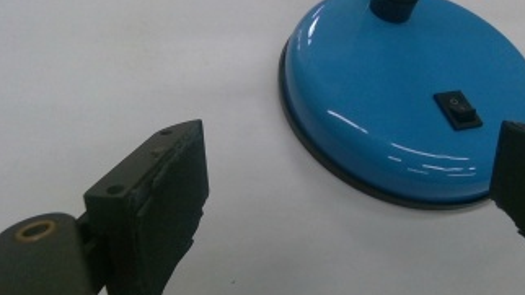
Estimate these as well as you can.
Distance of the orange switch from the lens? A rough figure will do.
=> The camera can't see the orange switch from here.
